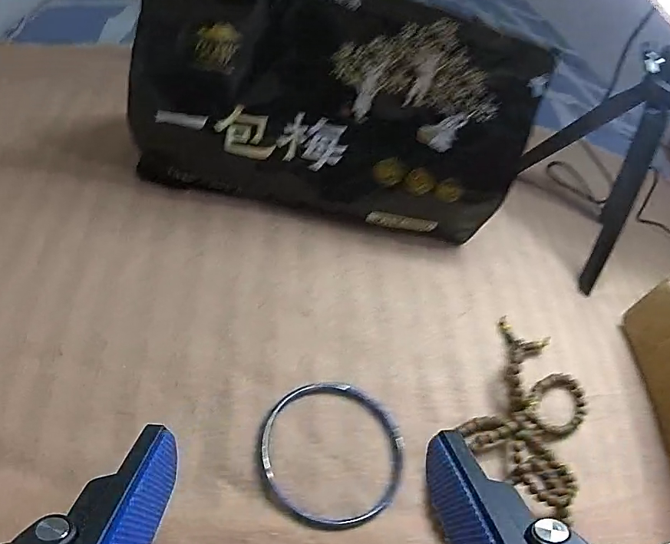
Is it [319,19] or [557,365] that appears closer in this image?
[319,19]

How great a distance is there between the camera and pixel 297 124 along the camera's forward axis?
265mm

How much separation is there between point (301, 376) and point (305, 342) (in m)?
0.020

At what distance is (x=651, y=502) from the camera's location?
9.26 inches

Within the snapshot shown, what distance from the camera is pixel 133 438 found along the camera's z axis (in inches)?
7.40

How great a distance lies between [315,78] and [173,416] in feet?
0.628

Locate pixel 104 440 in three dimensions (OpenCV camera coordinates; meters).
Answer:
(-0.102, 0.074, 0.183)

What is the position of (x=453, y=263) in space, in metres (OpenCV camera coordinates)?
(0.080, -0.007, 0.314)

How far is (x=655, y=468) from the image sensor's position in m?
0.253

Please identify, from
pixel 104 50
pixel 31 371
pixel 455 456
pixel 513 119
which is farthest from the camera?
pixel 104 50

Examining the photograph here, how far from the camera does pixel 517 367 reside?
0.873 ft

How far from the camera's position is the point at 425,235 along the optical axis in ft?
1.045

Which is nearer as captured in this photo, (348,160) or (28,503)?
(28,503)

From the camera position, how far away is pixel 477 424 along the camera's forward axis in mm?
235

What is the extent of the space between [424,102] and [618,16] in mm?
1721

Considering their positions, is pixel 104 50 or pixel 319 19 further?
pixel 104 50

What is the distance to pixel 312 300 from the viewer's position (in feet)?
0.864

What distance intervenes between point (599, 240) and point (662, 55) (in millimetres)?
159

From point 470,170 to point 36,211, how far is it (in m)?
0.268

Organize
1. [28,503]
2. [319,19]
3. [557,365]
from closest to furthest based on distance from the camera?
[28,503]
[319,19]
[557,365]

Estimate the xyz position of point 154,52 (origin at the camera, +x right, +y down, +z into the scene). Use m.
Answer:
(-0.097, -0.124, 0.229)

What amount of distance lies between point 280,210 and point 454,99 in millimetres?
128

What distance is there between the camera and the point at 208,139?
26.4cm
